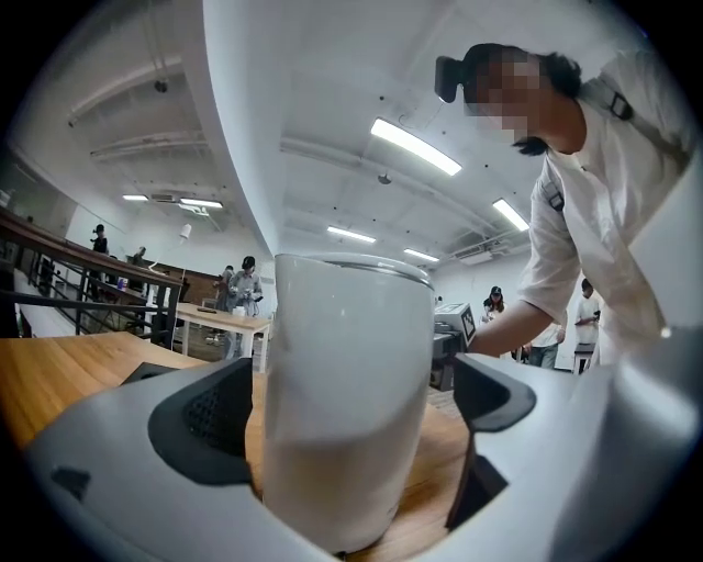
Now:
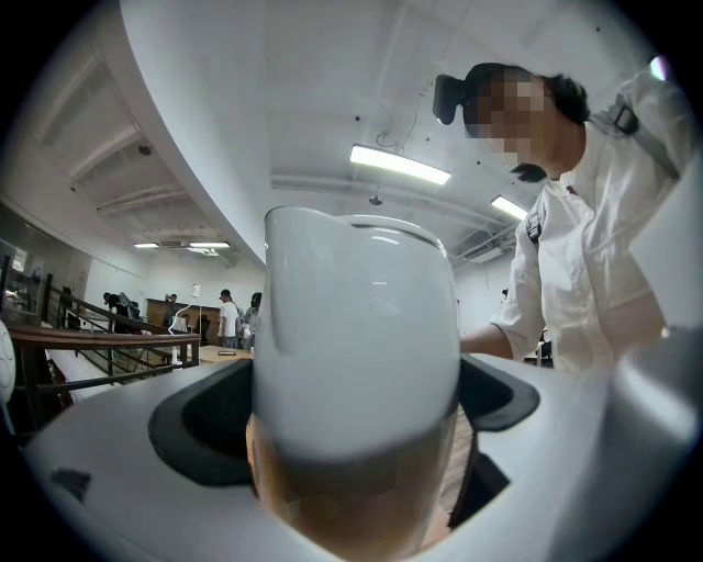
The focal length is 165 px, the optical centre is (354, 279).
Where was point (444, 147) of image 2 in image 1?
[458, 144]
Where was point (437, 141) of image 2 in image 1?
[452, 136]
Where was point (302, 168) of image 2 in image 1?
[315, 136]
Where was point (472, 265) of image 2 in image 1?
[461, 266]
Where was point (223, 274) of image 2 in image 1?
[210, 238]
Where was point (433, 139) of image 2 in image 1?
[448, 134]
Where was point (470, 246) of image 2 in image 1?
[462, 246]
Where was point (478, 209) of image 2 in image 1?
[477, 211]
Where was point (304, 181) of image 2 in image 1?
[315, 149]
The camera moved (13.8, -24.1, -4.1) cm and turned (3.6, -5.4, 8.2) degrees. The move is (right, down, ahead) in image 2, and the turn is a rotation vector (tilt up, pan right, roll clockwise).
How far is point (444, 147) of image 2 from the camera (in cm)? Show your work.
Same point in image 1: (458, 144)
Lens distortion: too large to triangulate
Depth by eye: about 201.1 cm
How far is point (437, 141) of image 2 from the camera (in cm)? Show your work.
Same point in image 1: (452, 136)
Lens distortion: too large to triangulate
Depth by eye: about 192.6 cm
